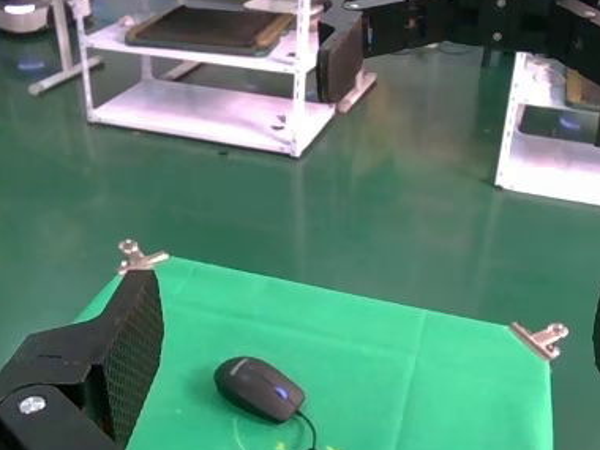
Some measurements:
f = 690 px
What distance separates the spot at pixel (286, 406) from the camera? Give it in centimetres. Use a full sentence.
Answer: Along the camera's viewing axis, the spot at pixel (286, 406) is 71.7 centimetres out.
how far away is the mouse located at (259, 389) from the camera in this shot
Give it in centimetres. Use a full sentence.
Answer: From where the picture was taken, the mouse located at (259, 389) is about 72.7 centimetres away.
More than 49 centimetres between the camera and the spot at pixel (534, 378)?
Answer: Yes.
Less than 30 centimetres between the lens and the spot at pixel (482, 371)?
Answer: No.
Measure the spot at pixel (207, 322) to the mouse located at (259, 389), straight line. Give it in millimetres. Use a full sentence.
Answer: The distance of the spot at pixel (207, 322) from the mouse located at (259, 389) is about 163 millimetres.
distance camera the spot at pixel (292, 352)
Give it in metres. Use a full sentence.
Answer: The spot at pixel (292, 352) has a depth from the camera of 0.818 metres.
